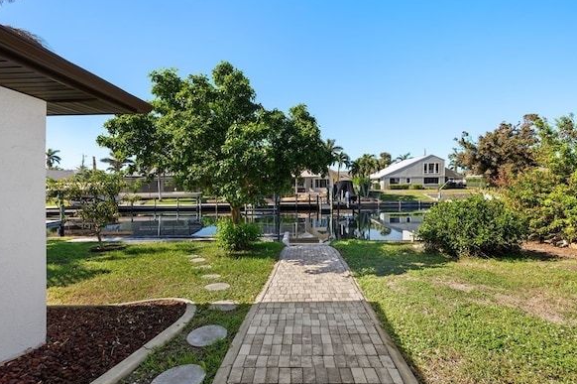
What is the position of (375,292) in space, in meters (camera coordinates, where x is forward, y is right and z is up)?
(5.14, 1.56, -1.80)

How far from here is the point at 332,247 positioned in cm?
935

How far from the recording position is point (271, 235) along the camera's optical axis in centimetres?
1169

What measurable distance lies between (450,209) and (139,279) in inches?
319

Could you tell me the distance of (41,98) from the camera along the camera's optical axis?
3163mm

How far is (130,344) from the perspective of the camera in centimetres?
336

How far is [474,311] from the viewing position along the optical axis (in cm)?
419

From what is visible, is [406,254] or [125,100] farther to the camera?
[406,254]

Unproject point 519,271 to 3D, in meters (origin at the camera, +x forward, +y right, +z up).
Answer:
(6.14, 5.03, -1.72)

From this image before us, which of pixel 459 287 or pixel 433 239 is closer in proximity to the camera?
pixel 459 287

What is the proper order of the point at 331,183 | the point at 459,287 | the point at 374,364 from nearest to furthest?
the point at 374,364 < the point at 459,287 < the point at 331,183

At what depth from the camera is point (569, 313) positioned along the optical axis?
4.08m

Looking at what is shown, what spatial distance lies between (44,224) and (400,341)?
14.0 feet

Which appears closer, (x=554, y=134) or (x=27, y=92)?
(x=27, y=92)

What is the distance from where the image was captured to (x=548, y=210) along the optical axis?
8.38m

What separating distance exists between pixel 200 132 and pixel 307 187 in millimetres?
34045

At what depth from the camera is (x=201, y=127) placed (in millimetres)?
7105

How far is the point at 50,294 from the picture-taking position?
5.25 metres

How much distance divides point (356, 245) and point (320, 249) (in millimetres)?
1355

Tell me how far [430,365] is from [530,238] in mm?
9052

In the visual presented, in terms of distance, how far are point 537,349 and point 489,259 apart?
468 centimetres

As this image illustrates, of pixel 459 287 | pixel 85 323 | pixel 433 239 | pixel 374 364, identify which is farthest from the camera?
pixel 433 239

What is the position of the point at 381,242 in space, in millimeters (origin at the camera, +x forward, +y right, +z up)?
(10060, 3273, -1776)
